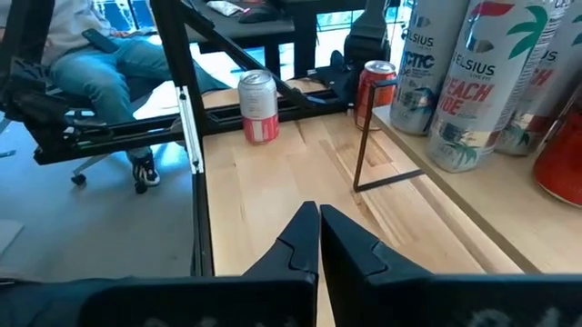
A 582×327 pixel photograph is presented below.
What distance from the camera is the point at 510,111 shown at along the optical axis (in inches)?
9.04

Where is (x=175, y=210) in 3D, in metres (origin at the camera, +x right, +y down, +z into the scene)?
(-0.621, 0.242, 1.502)

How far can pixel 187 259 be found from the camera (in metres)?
1.285

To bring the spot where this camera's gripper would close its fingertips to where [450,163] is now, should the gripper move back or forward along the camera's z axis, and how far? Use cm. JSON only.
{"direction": "forward", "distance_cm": 15.8}

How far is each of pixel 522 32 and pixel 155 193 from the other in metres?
1.705

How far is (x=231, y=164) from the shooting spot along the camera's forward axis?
0.515 meters

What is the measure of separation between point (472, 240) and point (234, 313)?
17.01 inches

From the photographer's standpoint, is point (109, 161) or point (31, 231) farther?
point (109, 161)

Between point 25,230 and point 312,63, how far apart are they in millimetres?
1621

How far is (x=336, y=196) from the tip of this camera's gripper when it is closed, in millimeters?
350

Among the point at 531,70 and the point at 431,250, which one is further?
the point at 431,250

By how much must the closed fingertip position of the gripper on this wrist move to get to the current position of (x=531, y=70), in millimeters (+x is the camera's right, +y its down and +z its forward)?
(159, -85, 101)

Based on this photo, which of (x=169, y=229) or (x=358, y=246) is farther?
(x=169, y=229)

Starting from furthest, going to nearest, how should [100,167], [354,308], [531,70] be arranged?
[100,167], [531,70], [354,308]

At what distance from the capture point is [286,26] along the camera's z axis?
2.988 feet

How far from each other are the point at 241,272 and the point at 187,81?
1.089 ft

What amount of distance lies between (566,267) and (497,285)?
23.6cm

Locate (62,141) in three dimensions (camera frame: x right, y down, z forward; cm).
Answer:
(-41.5, -3.9, 51.6)

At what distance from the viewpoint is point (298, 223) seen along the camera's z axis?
0.282 ft

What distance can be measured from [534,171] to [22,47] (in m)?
0.693

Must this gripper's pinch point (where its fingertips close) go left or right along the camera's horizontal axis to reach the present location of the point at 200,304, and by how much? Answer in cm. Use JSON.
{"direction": "left", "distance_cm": 2.2}

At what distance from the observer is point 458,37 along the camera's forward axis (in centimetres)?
23.0

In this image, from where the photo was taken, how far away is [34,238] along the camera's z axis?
55.46 inches

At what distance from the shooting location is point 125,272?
1250 mm

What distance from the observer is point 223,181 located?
19.06 inches

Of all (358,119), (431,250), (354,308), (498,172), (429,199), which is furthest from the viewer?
(358,119)

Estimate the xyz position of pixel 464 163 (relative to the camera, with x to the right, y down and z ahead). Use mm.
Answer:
(149, 0, 261)
